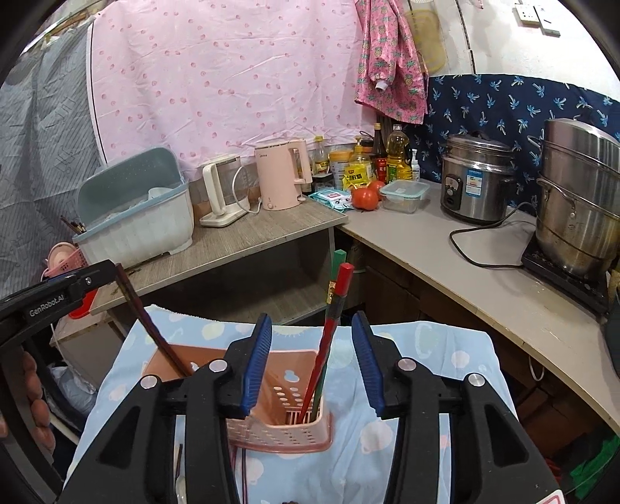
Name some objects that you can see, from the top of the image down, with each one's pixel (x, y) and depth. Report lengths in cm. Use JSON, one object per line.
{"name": "pink electric kettle", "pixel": [282, 167], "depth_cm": 75.5}
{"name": "cooking oil bottle", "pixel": [397, 168], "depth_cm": 87.3}
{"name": "silver rice cooker", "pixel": [479, 181], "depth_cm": 53.9}
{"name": "clear plastic food container", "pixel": [403, 196], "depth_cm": 70.2}
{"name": "red tomato", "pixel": [365, 198], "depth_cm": 77.1}
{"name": "white dish storage box", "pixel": [138, 209], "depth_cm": 50.2}
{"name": "pink plastic basket", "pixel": [270, 426], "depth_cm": 17.9}

